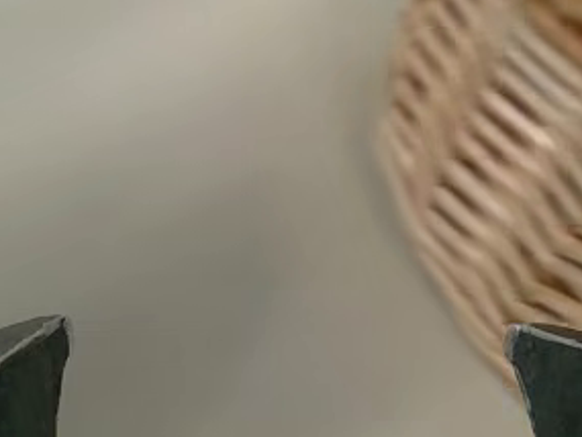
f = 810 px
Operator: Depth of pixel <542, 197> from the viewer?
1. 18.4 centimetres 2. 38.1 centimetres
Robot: 1.
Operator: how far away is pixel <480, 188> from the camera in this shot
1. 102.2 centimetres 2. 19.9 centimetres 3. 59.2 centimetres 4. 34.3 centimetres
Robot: 2.
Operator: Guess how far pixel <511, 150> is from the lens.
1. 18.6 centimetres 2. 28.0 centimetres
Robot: 1.
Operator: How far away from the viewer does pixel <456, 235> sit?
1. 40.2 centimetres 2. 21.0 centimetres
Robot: 2.
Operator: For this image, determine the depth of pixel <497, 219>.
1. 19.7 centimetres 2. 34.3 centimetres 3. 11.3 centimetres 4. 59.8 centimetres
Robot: 1.
